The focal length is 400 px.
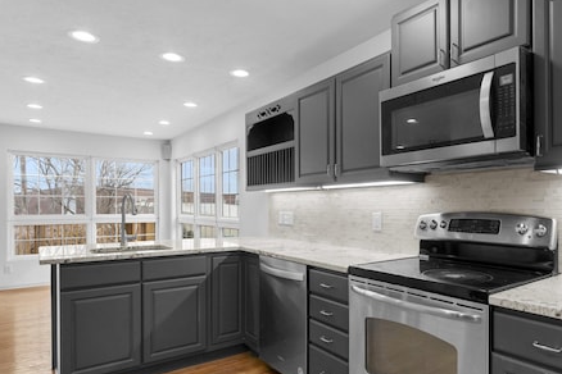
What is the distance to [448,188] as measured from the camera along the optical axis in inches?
89.8

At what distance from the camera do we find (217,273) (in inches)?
123

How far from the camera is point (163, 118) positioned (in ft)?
18.8

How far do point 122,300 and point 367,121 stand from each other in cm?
200

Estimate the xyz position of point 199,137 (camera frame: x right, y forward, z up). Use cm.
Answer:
(-118, 620, 73)

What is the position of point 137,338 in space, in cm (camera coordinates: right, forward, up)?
(-97, 283, -105)

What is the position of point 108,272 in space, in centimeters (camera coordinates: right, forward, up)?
(-111, 274, -56)

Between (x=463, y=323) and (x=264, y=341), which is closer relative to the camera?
(x=463, y=323)

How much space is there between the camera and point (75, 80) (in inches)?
162

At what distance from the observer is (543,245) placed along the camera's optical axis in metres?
1.71

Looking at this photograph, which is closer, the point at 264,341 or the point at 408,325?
the point at 408,325

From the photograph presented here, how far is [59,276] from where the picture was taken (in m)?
2.62

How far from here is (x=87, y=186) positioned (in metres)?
6.90

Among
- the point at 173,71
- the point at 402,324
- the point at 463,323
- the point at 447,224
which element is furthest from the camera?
the point at 173,71

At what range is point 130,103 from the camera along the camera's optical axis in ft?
16.3

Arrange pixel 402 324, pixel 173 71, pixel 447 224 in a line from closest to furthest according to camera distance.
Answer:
pixel 402 324
pixel 447 224
pixel 173 71

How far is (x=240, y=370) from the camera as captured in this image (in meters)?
2.91

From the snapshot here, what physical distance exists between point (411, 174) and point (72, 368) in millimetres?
2444

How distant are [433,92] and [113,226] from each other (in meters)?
6.34

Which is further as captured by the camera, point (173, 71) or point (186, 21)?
point (173, 71)

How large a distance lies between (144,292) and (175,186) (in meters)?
4.56

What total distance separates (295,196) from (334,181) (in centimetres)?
104

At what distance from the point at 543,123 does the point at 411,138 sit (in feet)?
2.08
